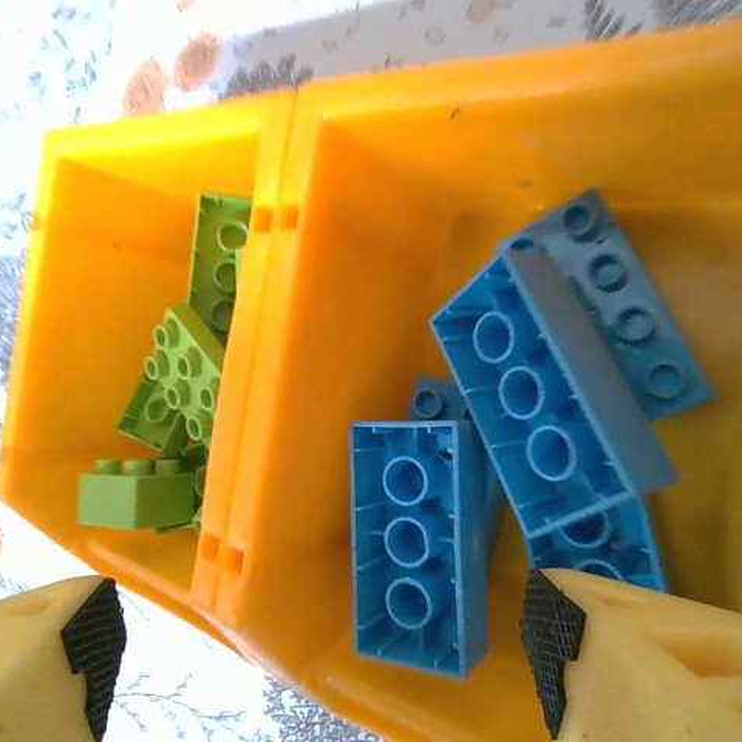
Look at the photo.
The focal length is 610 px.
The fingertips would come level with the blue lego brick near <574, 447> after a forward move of 4.7 cm.
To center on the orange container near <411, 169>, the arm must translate right.
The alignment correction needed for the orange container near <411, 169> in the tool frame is 2.7 cm right and 5.1 cm up.
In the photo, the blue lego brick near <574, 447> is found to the right of the gripper.
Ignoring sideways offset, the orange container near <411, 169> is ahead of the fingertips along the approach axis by 10.8 cm.
